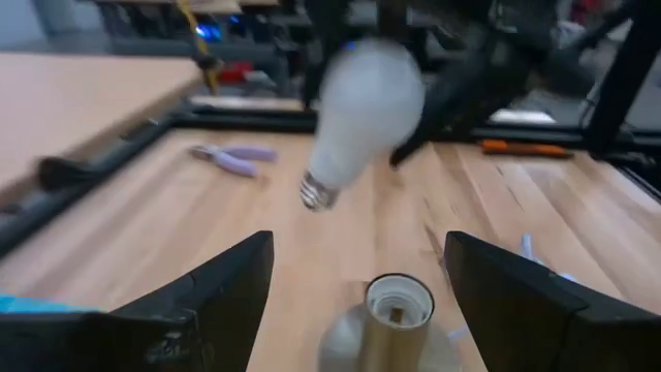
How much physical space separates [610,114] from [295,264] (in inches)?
20.71

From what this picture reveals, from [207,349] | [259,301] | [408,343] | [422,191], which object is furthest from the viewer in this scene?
[422,191]

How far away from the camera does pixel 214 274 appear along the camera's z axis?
72 millimetres

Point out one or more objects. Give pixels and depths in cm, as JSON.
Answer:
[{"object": "bulb", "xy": [364, 107], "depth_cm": 17.5}, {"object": "socket", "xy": [398, 304], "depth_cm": 20.1}]

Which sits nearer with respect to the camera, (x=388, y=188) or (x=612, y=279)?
(x=612, y=279)

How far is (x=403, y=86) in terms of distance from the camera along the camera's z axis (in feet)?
0.577

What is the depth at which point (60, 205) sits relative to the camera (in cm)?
38.9

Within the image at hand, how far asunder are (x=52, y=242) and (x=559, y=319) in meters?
0.444

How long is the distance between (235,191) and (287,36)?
0.758 m

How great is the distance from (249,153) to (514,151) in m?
0.414

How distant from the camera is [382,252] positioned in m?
0.343

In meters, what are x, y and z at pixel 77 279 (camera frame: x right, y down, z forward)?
(-0.236, 0.084, 0.306)

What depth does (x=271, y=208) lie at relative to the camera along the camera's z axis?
405mm

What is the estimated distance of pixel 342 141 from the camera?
0.186m

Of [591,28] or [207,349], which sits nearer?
[207,349]

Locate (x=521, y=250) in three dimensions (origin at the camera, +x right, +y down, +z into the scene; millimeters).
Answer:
(196, 64, 347)

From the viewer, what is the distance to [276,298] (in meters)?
0.293

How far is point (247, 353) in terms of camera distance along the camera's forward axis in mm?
85
